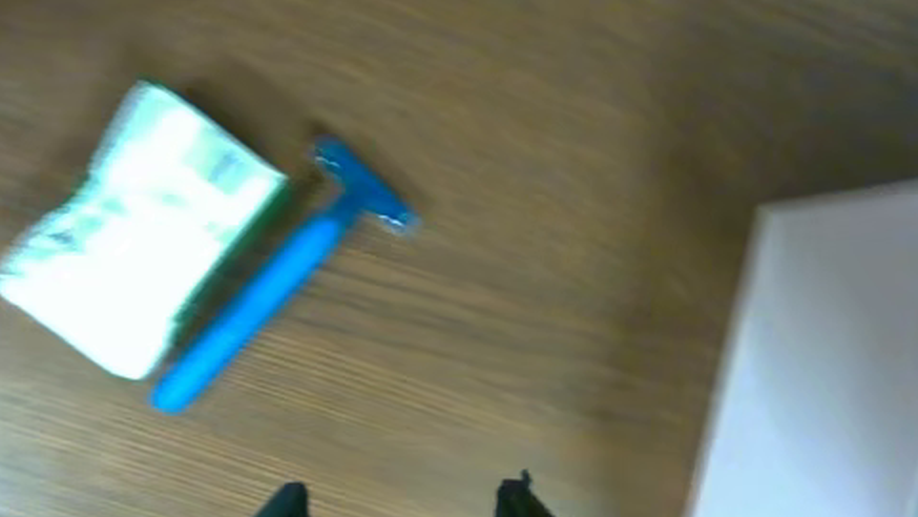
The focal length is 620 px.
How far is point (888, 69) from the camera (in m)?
0.250
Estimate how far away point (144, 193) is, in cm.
19.6
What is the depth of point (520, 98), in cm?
23.7
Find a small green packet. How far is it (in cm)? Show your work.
Position in the image: (104, 271)
Edges: (60, 335), (217, 126)
Size in the image = sqrt((217 - 60)**2 + (335 - 126)**2) = 261 px
True size ~ 8.4 cm
Depth = focal length * true size / size in the image = 620 * 8.4 / 261 = 20.0 cm
